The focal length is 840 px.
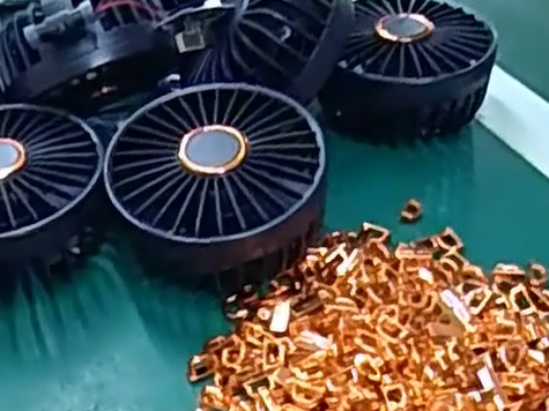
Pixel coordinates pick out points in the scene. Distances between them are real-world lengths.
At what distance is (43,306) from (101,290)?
0.024 m

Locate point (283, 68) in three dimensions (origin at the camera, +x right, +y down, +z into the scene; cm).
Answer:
(0.4, -6.1, 37.5)

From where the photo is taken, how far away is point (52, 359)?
1.036 ft

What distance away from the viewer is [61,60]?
0.362 metres

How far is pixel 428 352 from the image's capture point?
0.295 meters

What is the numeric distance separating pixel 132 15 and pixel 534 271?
20.5 cm

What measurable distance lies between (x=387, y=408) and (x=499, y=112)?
0.676 ft

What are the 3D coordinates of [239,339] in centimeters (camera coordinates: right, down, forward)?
(-1.3, 5.0, 30.7)

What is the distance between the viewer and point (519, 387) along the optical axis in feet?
0.951

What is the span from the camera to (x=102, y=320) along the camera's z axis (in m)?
0.330

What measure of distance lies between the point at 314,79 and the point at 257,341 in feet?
0.431

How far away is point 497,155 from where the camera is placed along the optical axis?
1.360ft

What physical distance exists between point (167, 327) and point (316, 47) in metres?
0.142

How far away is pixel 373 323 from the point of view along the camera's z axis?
1.005 feet

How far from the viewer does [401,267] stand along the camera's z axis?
13.18 inches

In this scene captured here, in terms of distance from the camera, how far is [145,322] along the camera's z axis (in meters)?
0.327

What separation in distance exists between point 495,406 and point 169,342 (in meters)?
0.121

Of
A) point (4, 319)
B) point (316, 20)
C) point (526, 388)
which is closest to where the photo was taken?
point (526, 388)

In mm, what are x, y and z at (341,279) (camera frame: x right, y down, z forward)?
(26, 29, 329)

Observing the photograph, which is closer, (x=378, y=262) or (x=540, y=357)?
(x=540, y=357)

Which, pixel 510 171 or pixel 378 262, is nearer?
pixel 378 262

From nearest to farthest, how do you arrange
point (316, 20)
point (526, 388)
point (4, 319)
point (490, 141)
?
point (526, 388), point (4, 319), point (316, 20), point (490, 141)
